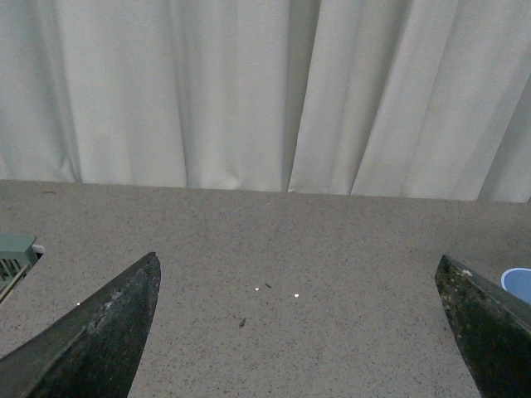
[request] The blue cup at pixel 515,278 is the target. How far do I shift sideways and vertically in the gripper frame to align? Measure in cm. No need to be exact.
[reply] right: 27 cm, down: 19 cm
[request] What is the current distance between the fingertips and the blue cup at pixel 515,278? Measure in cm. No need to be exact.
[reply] about 39 cm
